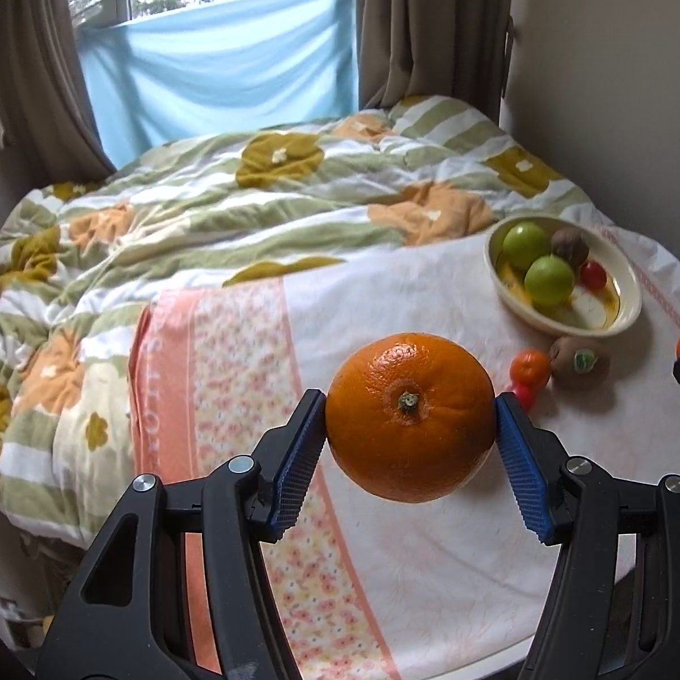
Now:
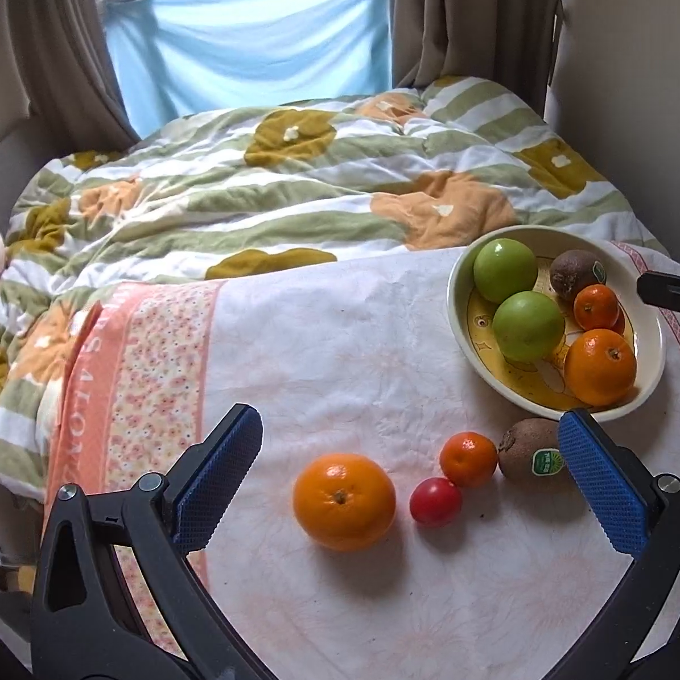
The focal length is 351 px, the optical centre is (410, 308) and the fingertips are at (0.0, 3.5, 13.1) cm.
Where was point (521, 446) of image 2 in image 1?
[565, 352]
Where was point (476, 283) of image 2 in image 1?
[505, 255]
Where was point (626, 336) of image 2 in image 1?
[608, 286]
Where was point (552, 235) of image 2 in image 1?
[545, 220]
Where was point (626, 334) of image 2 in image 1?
[608, 285]
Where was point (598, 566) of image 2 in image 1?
[636, 439]
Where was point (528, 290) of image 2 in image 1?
[547, 255]
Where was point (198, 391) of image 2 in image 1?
[290, 364]
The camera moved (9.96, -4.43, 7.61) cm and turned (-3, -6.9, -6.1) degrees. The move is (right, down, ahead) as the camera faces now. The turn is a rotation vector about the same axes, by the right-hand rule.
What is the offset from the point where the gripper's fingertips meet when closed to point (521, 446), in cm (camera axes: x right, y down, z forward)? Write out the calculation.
Same point in image 1: (565, 352)
Lens distortion: too large to triangulate
Depth by eye ~ 19.8 cm
Right of the camera ~ 6.9 cm
Down from the camera ~ 8.6 cm
Offset = (right, down, depth) - fingertips = (6.9, 8.6, 19.8) - (0.0, 3.5, 13.1) = (6.9, 5.1, 6.7) cm
Is that point where the fingertips would close? no
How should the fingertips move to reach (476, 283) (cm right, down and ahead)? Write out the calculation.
Same point in image 1: (505, 255)
Lens distortion: small
Without the rotation = (505, 255) rotated by (3, 6.9, 6.1) degrees = (560, 247)
Shift in x = 560 - 476 = 84 px
Pixels from centre = 560 - 410 = 150 px
Depth = (focal length * move right - pixels from centre * move ahead) / shift = (351 * 9.96 - 150 * 7.61) / 84 = (3495.96 - 1141.5) / 84 = 2354.46 / 84 = 28.0 cm
Right of the camera = (x - centre x) * depth / focal length = (476 - 410) * 28.0 / 351 = 5.3 cm
Down from the camera = (y - centre y) * depth / focal length = (283 - 308) * 28.0 / 351 = -2.0 cm
Offset = (right, down, depth) - fingertips = (5.3, -2.0, 28.0) - (0.0, 3.5, 13.1) = (5.3, -5.5, 14.9) cm
Is that point where the fingertips would close? no
